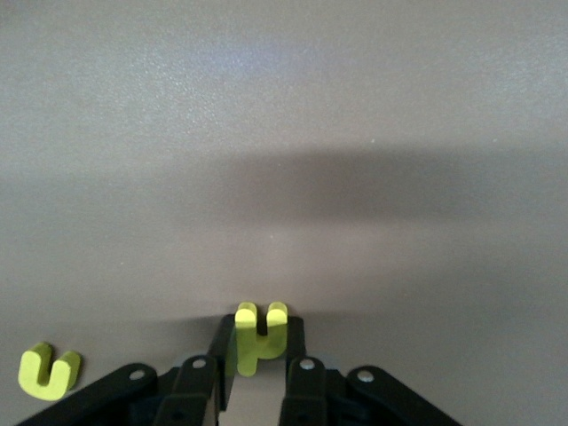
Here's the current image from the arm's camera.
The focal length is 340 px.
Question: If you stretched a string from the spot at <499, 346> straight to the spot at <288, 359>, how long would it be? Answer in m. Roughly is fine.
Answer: 0.10 meters

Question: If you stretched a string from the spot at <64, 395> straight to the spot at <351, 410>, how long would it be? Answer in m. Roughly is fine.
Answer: 0.15 meters

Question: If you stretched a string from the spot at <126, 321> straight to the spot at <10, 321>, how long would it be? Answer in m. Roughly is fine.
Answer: 0.06 meters

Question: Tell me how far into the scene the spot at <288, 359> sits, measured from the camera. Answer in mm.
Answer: 124 millimeters

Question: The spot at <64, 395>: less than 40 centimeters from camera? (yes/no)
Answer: Yes

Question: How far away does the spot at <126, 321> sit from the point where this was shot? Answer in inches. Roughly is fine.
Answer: 6 inches

